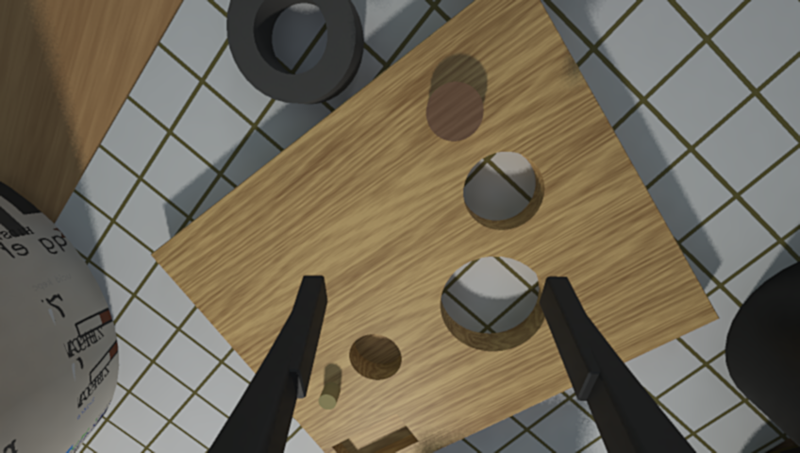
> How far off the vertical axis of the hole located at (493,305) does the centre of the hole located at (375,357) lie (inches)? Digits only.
3
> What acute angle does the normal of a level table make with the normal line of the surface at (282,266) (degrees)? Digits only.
0
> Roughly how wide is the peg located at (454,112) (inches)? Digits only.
1
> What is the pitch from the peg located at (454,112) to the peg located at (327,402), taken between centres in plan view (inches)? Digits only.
6
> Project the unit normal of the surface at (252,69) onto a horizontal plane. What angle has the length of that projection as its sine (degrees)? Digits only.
0
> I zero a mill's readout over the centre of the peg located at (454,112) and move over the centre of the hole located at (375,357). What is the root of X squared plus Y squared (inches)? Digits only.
5
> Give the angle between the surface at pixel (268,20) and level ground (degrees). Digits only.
90
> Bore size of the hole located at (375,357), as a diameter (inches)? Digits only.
1
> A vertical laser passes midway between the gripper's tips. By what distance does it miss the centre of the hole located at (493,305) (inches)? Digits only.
2
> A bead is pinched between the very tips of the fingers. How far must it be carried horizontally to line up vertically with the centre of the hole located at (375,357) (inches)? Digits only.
3
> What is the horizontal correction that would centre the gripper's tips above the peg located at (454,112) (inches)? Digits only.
2
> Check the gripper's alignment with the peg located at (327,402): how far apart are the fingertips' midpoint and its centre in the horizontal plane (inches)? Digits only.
4
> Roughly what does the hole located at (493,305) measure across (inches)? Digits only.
2
